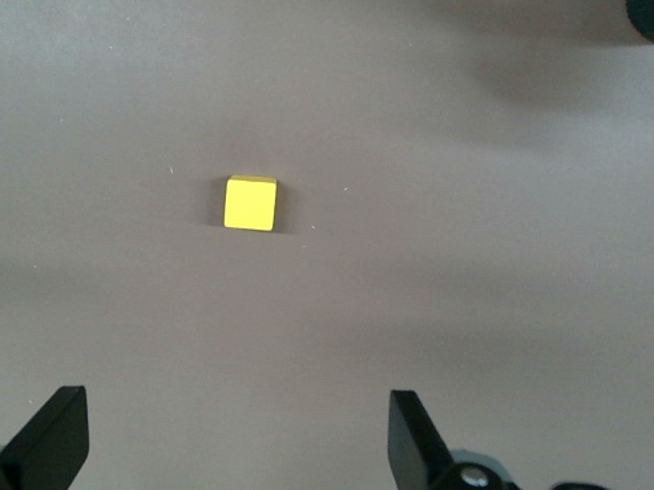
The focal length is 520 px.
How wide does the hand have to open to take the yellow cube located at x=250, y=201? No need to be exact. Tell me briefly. The true width of the yellow cube located at x=250, y=201 is 49 mm.
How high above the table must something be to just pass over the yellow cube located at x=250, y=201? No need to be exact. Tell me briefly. The top of the yellow cube located at x=250, y=201 is 44 mm above the table.
